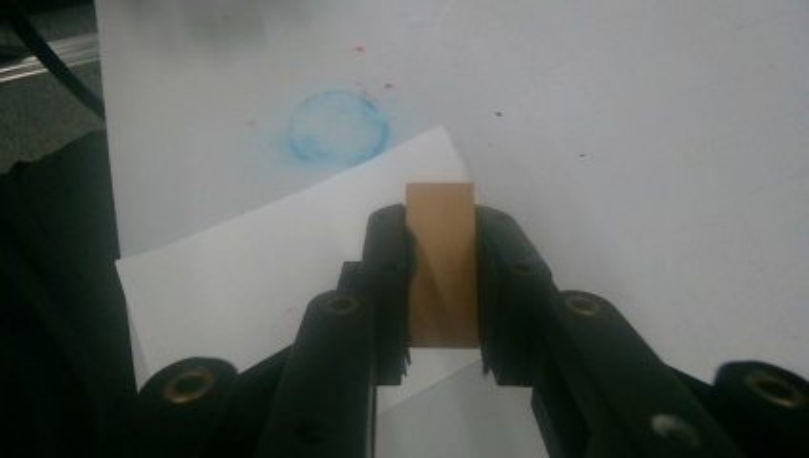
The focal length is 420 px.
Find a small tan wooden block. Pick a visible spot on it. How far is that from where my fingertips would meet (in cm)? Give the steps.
Where the fingertips would meet: at (436, 253), depth ≈ 11.2 cm
Small tan wooden block: at (439, 203), depth ≈ 10.2 cm
Ahead = object depth - fingertip depth = 10.2 - 11.2 = -1.0 cm
Right of the fingertips ≈ 0.0 cm
Down from the fingertips ≈ -1.3 cm
Distance = √(ahead² + right² + down²) = √((-1.0)² + 0.0² + (-1.3)²) = 1.6 cm
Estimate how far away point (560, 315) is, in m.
0.069
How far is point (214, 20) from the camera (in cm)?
22.7
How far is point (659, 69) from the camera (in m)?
0.223
